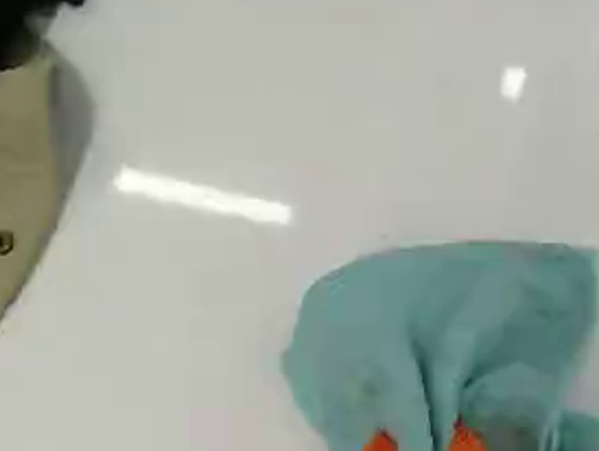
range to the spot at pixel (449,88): 274 mm
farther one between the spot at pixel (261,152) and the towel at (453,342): The spot at pixel (261,152)
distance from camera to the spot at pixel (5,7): 334 mm
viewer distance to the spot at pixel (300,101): 293 mm
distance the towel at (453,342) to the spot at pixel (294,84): 190 mm
